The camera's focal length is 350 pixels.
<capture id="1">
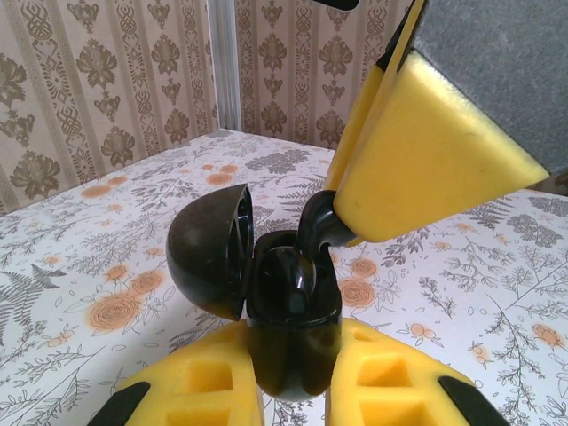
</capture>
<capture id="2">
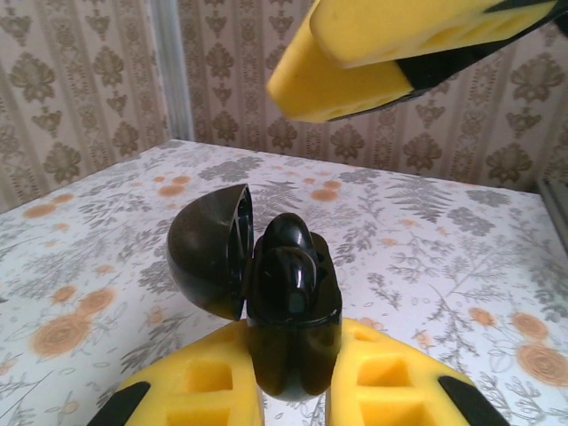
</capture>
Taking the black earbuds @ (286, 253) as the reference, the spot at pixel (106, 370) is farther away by 194 millimetres.
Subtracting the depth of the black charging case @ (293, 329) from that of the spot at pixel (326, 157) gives 650 millimetres.
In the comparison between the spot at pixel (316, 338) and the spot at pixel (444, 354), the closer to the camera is the spot at pixel (316, 338).
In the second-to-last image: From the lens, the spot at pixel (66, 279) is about 345 millimetres away.
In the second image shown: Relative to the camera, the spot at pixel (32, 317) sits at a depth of 314 millimetres.
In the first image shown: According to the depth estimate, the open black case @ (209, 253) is 64 millimetres from the camera.
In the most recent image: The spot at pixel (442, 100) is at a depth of 575 millimetres.
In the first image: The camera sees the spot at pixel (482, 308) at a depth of 312 millimetres.
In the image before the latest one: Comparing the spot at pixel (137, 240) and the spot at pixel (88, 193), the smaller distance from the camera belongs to the spot at pixel (137, 240).
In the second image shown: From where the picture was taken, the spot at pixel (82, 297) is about 336 millimetres away.
